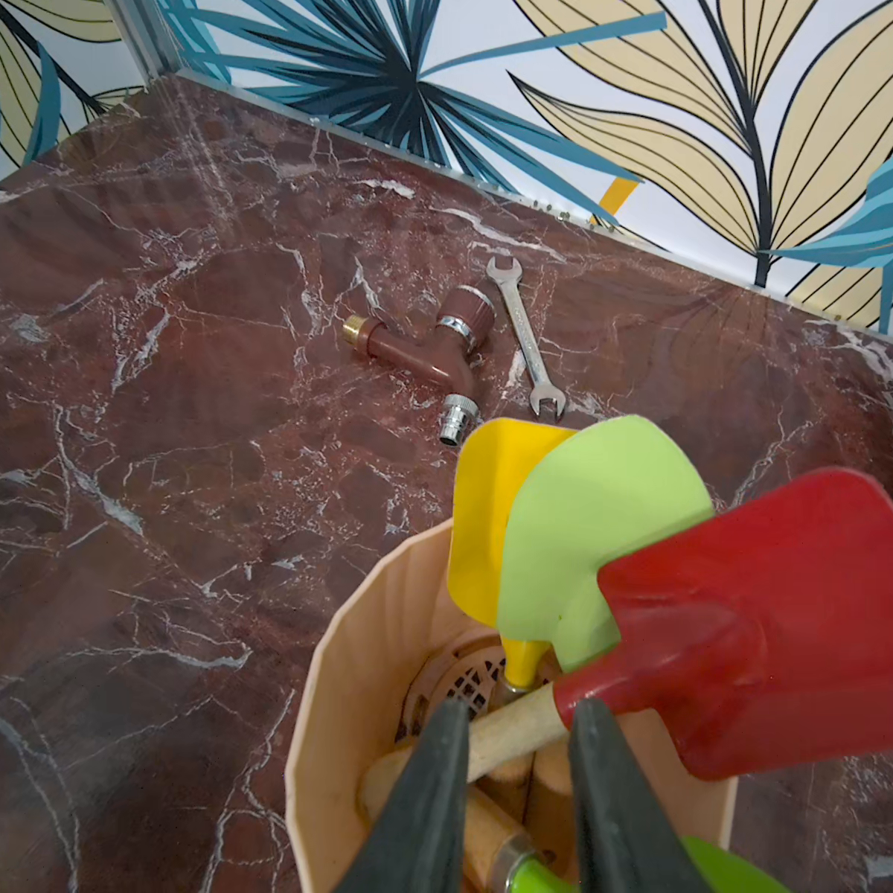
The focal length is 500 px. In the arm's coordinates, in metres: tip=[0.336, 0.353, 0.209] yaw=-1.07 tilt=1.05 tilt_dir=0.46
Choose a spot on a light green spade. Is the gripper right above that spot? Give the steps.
Light green spade: at (598, 525)
Where the gripper would land: (497, 756)
Gap right in the picture: about 0.029 m
Gap up in the picture: about 0.062 m
Picture right, in the arm's axes = (cos(yaw), sin(yaw)) = (cos(-1.07), sin(-1.07)) = (0.480, -0.877)
Picture up, in the arm's axes = (-sin(yaw), cos(yaw)) = (0.877, 0.480)
Move = gap right * picture right + gap up * picture up = 0.029 * (0.480, -0.877) + 0.062 * (0.877, 0.480) = (0.068, 0.004) m
New position = tip + move = (0.336, 0.353) + (0.068, 0.004) = (0.404, 0.357) m
Length of the move = sqrt(0.068^2 + 0.004^2) = 0.068 m
Lined up (within 0.02 m)? 0.068 >= 0.02, so no
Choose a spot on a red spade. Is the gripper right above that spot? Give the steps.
Red spade: at (798, 619)
Where the gripper would land: (497, 756)
Gap right in the picture: about 0.078 m
Gap up in the picture: about 0.028 m
Picture right, in the arm's axes = (cos(yaw), sin(yaw)) = (cos(-1.07), sin(-1.07)) = (0.480, -0.877)
Picture up, in the arm's axes = (-sin(yaw), cos(yaw)) = (0.877, 0.480)
Move = gap right * picture right + gap up * picture up = 0.078 * (0.480, -0.877) + 0.028 * (0.877, 0.480) = (0.062, -0.055) m
New position = tip + move = (0.336, 0.353) + (0.062, -0.055) = (0.398, 0.298) m
Length of the move = sqrt(0.062^2 + (-0.055)^2) = 0.083 m
Lined up (within 0.02 m)? 0.083 >= 0.02, so no
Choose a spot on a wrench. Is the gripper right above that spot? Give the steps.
Wrench: at (523, 333)
Where the gripper would land: (497, 756)
Gap right in the picture: about 0.013 m
Gap up in the picture: about 0.263 m
Picture right, in the arm's axes = (cos(yaw), sin(yaw)) = (cos(-1.07), sin(-1.07)) = (0.480, -0.877)
Picture up, in the arm's axes = (-sin(yaw), cos(yaw)) = (0.877, 0.480)
Move = gap right * picture right + gap up * picture up = 0.013 * (0.480, -0.877) + 0.263 * (0.877, 0.480) = (0.237, 0.115) m
New position = tip + move = (0.336, 0.353) + (0.237, 0.115) = (0.573, 0.468) m
Length of the move = sqrt(0.237^2 + 0.115^2) = 0.263 m
Lined up (within 0.02 m)? 0.263 >= 0.02, so no
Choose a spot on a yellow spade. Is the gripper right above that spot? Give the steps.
Yellow spade: at (482, 510)
Where the gripper would land: (497, 756)
Gap right in the picture: about -0.010 m
Gap up in the picture: about 0.068 m
Picture right, in the arm's axes = (cos(yaw), sin(yaw)) = (cos(-1.07), sin(-1.07)) = (0.480, -0.877)
Picture up, in the arm's axes = (-sin(yaw), cos(yaw)) = (0.877, 0.480)
Move = gap right * picture right + gap up * picture up = -0.010 * (0.480, -0.877) + 0.068 * (0.877, 0.480) = (0.055, 0.041) m
New position = tip + move = (0.336, 0.353) + (0.055, 0.041) = (0.391, 0.394) m
Length of the move = sqrt(0.055^2 + 0.041^2) = 0.069 m
Lined up (within 0.02 m)? 0.069 >= 0.02, so no
